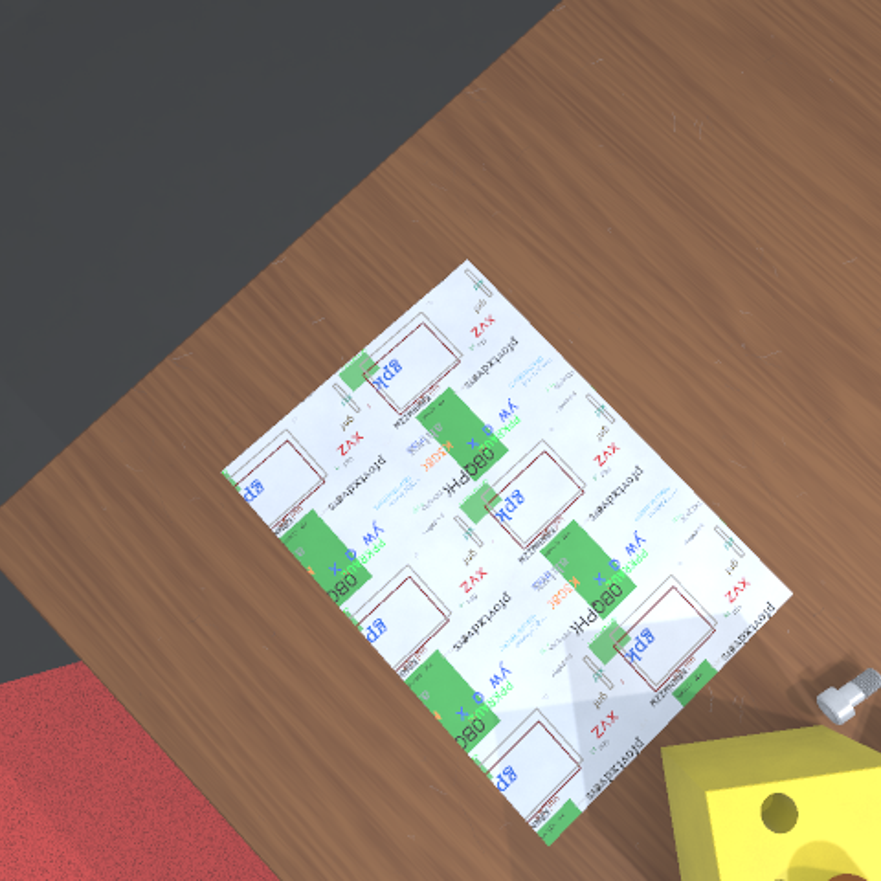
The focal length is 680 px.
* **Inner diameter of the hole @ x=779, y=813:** 18 millimeters
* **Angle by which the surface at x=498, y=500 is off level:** 0 degrees
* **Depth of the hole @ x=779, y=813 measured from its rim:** 27 millimeters
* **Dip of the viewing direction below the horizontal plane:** 80 degrees
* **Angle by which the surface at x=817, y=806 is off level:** 0 degrees
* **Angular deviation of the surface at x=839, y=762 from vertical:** 1 degree
